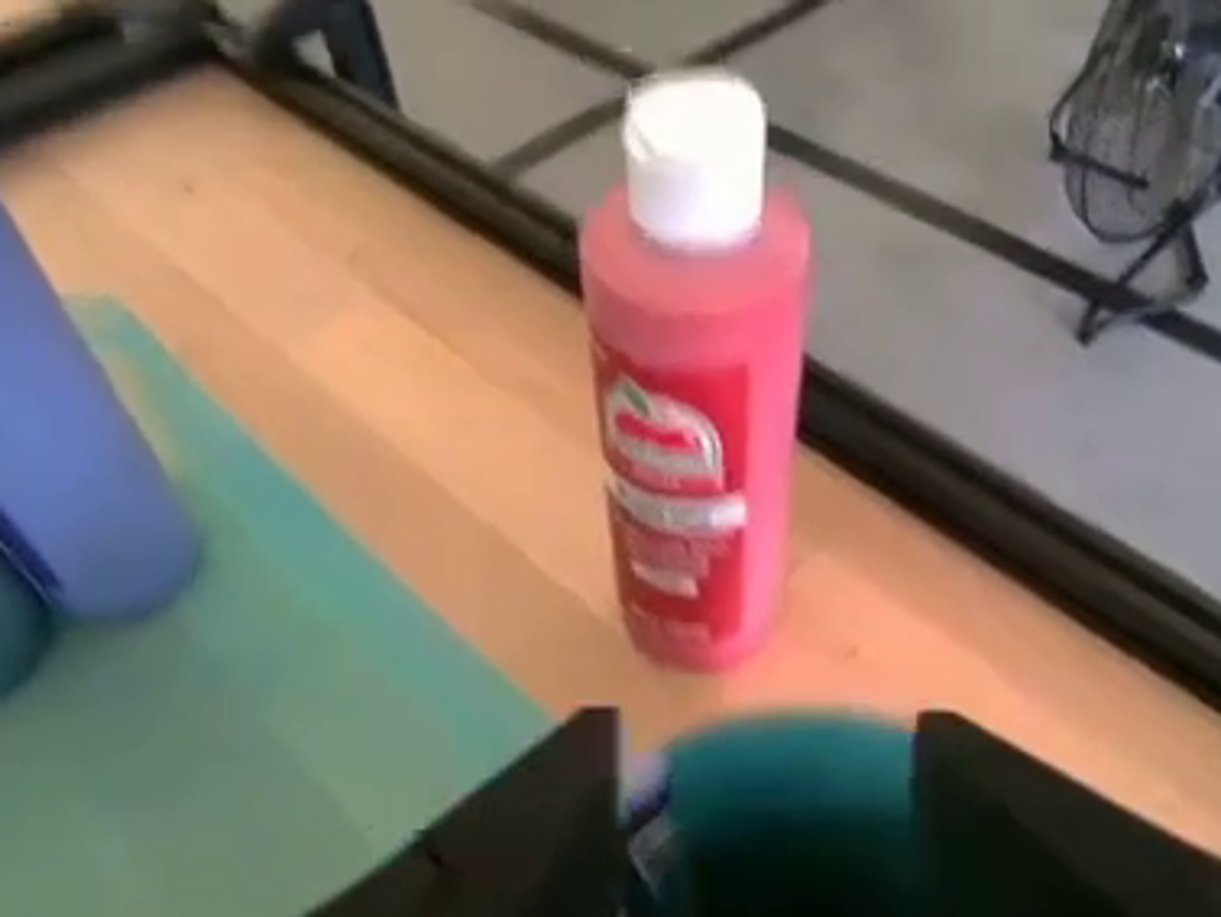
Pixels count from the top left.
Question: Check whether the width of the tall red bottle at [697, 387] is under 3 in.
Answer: yes

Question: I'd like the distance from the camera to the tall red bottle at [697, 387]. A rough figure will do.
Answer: 22 cm

